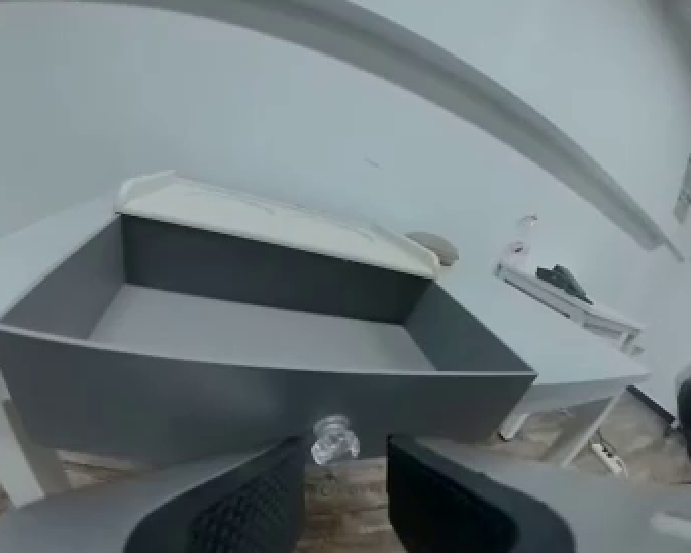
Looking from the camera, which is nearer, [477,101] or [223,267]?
[223,267]

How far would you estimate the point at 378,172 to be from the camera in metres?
1.227

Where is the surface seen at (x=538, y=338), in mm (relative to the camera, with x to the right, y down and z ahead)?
(299, 93, 416)

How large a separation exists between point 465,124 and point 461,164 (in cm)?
18.1

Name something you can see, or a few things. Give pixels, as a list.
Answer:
- small clear knob [332,438]

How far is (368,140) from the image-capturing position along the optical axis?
1.169 metres

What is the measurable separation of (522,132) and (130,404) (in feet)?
5.562

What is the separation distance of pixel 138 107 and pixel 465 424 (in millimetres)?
1307

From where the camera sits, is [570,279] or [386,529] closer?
[386,529]

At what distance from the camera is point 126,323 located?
163 millimetres

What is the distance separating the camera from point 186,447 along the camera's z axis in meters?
0.105

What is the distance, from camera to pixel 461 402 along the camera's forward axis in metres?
0.127

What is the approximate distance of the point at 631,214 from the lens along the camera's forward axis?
1671 millimetres

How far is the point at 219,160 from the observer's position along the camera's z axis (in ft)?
3.478

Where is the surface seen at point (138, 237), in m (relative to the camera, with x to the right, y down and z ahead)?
(-0.139, -0.028, 0.185)

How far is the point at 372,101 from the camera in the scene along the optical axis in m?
1.116

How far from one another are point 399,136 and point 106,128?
111.9 centimetres

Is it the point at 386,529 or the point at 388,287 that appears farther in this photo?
the point at 386,529
